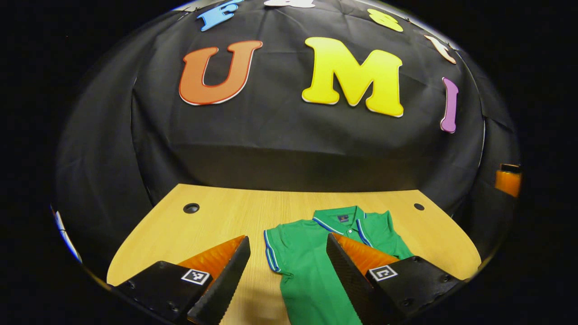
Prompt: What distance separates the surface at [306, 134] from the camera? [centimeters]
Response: 39.9

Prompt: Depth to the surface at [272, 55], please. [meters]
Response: 0.284

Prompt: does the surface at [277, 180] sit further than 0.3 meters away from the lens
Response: Yep

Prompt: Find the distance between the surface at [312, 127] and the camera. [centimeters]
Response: 39.0

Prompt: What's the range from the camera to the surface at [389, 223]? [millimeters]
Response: 287

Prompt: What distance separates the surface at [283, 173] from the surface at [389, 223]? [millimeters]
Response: 365

